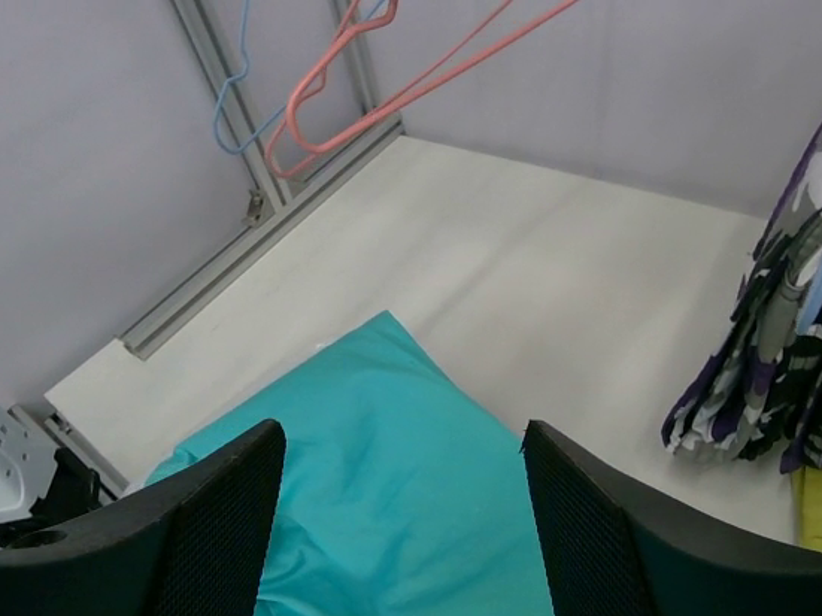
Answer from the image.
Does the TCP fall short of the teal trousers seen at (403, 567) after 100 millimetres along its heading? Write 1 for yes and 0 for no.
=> 0
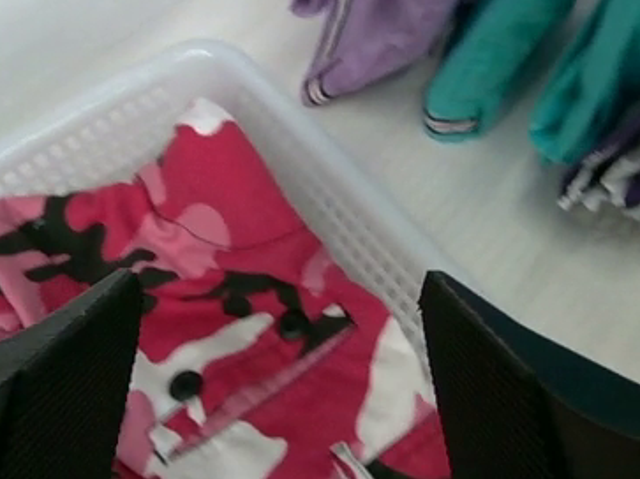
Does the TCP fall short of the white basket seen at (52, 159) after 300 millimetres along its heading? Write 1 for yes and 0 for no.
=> 0
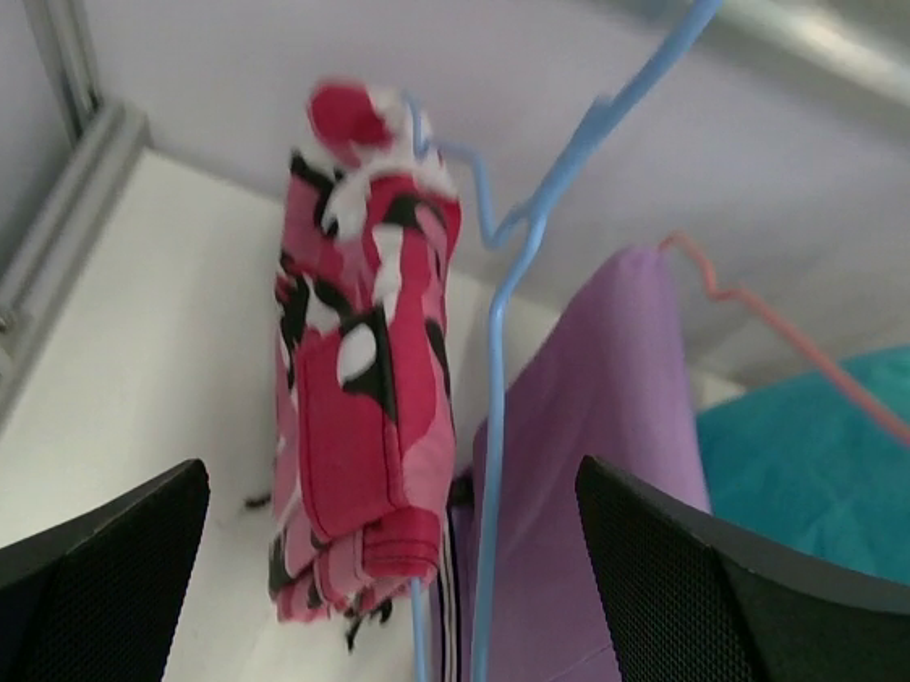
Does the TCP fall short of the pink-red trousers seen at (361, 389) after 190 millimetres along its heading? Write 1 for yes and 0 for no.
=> 0
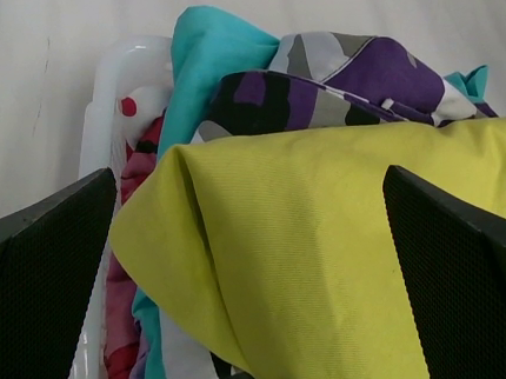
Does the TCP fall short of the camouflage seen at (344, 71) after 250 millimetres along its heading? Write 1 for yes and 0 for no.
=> 0
